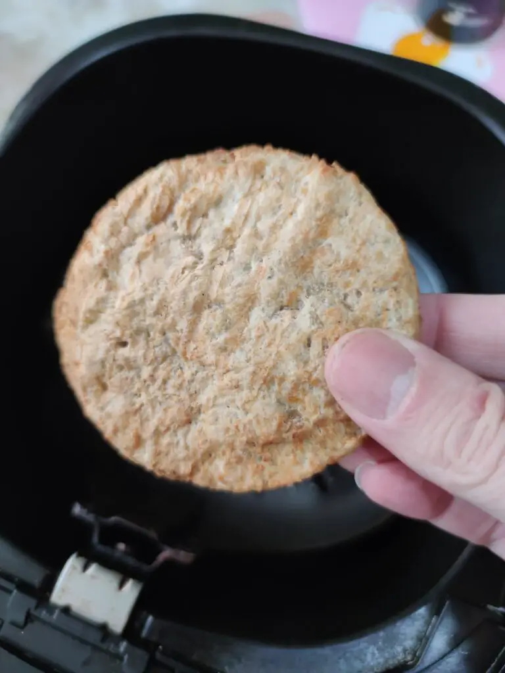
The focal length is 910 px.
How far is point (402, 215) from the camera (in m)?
0.313
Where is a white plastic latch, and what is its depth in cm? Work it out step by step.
Position in the image: (95, 593)
Opposite edges: (58, 577), (132, 609)
Apparent size = √((132 − 58)² + (609 − 577)²) = 81 px
Actual size ≈ 2.1 cm
Depth = focal length × actual size / apparent size = 910 × 2.1 / 81 = 23.6 cm
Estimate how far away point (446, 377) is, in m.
0.209
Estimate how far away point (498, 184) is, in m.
0.282
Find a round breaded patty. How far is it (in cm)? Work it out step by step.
Position in the image: (228, 313)
Opposite edges: (115, 447), (349, 173)
Apparent size = √((349 − 115)² + (447 − 173)²) = 360 px
Actual size ≈ 9.1 cm
Depth = focal length × actual size / apparent size = 910 × 9.1 / 360 = 23.0 cm
